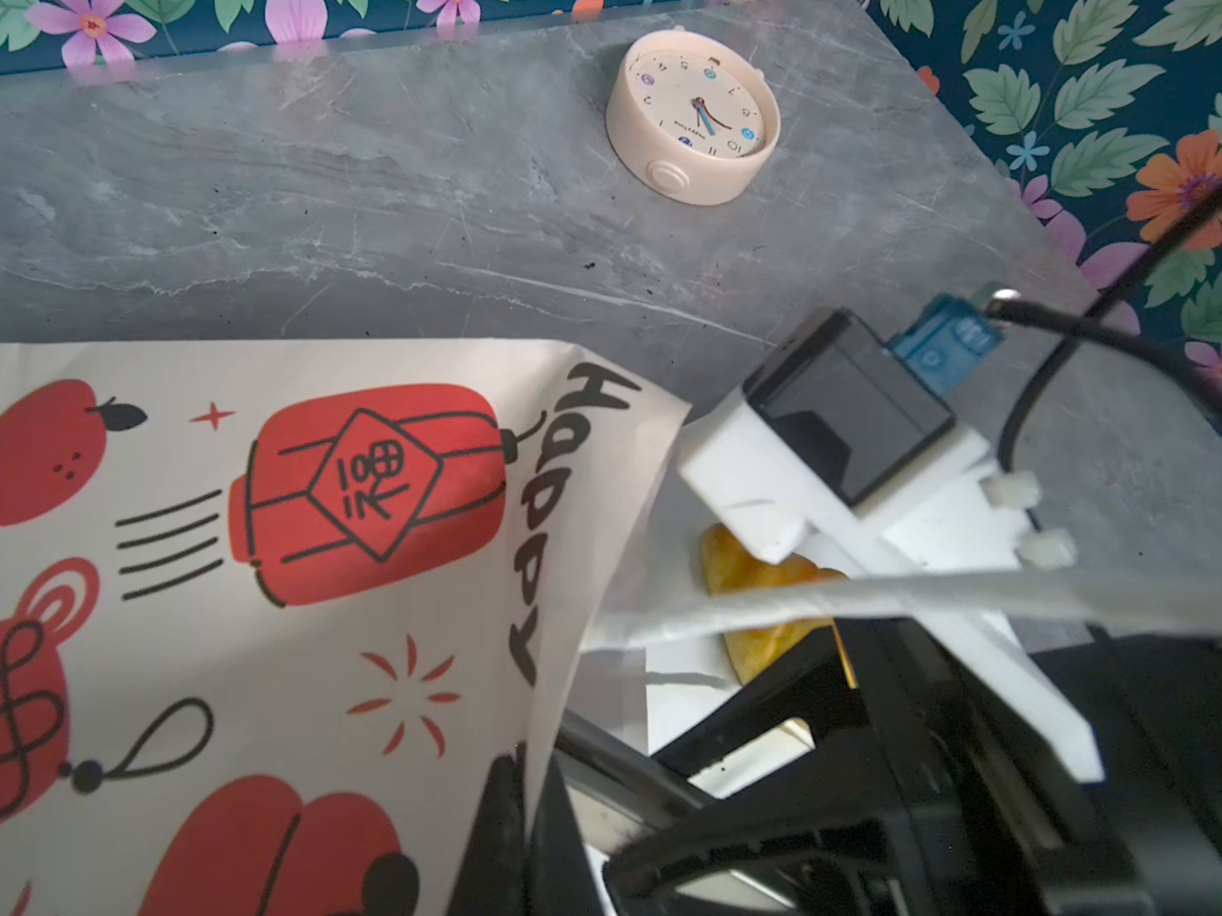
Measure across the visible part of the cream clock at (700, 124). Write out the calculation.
Real span ≈ 11.8 cm
Edges: (619, 73), (763, 164)
Span in the image = √((763 − 619)² + (164 − 73)²) = 170 px
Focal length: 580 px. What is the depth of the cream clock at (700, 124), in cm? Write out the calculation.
Distance = focal length × real span ÷ span in the image = 580 × 11.8 ÷ 170 = 40.3 cm
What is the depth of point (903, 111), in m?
0.547
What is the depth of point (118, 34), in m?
0.367
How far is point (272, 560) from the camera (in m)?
0.162
